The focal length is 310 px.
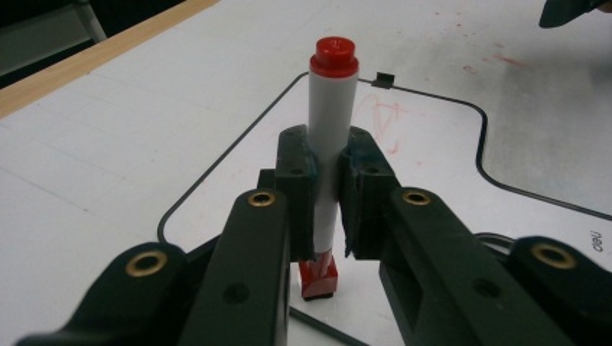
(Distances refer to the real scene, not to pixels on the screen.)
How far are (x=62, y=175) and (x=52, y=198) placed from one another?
2.1 cm

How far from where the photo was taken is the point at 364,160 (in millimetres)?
88

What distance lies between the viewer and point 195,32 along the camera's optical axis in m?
0.376

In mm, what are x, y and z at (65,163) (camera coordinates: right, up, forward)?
(-172, 7, 223)

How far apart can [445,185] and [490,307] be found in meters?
0.161

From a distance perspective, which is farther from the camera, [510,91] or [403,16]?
[403,16]

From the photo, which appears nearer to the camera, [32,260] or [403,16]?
[32,260]

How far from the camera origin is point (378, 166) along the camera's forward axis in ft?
0.280

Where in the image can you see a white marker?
[331,137]

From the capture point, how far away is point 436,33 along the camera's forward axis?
13.84 inches

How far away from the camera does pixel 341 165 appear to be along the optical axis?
0.096 m

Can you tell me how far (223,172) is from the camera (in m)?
0.207

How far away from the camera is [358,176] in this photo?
0.273 feet

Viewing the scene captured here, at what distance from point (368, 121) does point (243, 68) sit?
0.146m

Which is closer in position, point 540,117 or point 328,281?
point 328,281

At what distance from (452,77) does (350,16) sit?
0.565 feet

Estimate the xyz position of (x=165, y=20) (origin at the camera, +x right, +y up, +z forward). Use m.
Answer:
(-0.198, 0.214, 0.436)

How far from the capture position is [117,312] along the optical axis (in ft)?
0.153
